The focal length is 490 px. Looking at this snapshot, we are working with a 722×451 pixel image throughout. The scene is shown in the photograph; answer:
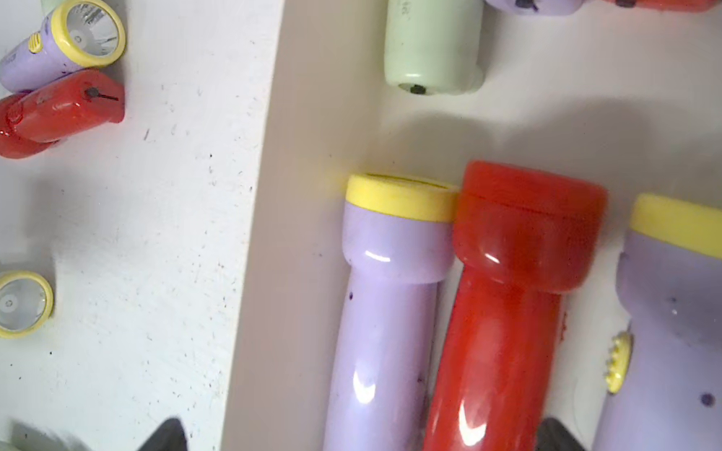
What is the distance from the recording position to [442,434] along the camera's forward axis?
17.1 cm

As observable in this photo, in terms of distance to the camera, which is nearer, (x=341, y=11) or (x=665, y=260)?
(x=665, y=260)

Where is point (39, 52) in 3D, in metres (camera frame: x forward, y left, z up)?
(0.330, 0.226, 0.114)

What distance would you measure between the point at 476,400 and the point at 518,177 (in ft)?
0.22

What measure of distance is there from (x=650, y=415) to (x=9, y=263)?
48.3 centimetres

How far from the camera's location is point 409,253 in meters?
0.17

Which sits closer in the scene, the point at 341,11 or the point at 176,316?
the point at 341,11

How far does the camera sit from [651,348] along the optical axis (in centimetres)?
13.5

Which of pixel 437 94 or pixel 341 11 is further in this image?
pixel 437 94

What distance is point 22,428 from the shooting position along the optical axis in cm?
40.9

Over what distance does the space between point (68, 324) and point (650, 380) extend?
0.38 meters

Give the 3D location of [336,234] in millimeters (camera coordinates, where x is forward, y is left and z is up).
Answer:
(196, 10, -2)

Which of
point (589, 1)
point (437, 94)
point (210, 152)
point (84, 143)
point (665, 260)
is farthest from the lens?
point (84, 143)

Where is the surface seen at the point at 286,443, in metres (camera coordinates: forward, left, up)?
(0.193, 0.028, -0.075)

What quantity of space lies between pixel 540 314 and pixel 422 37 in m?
0.10

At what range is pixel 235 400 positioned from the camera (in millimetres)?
170

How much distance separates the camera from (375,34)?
19.2 centimetres

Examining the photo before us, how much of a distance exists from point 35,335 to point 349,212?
0.35 metres

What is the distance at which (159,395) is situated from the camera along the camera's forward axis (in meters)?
0.31

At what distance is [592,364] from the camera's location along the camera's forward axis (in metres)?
0.18

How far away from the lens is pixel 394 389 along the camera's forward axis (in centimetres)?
18.6

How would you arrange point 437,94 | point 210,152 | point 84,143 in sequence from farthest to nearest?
point 84,143, point 210,152, point 437,94

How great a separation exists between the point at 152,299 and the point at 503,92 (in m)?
0.25
